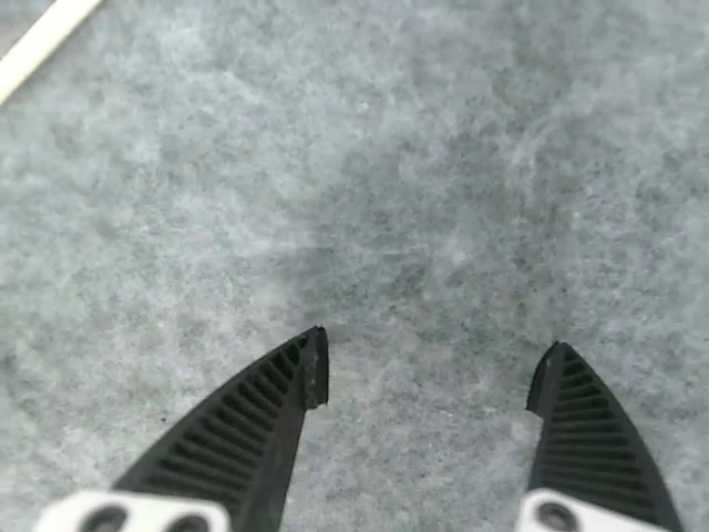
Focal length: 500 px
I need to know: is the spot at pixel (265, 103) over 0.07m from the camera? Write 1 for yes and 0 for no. 1
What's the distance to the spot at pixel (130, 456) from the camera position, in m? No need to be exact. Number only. 0.13
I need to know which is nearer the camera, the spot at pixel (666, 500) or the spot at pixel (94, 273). spot at pixel (666, 500)
